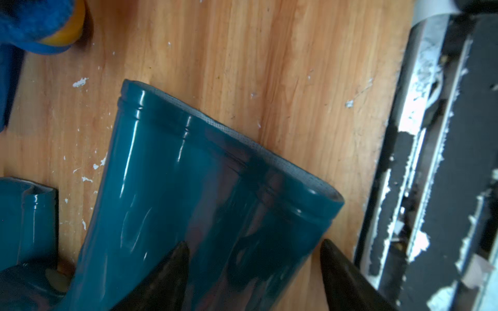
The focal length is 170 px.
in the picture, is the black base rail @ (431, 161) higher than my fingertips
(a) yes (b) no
a
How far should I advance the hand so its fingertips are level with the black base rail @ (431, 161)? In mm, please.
11 mm
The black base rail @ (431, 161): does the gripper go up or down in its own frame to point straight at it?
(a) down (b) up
b
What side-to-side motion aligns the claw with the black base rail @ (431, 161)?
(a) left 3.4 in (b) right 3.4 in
b
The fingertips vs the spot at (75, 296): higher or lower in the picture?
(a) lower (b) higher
b
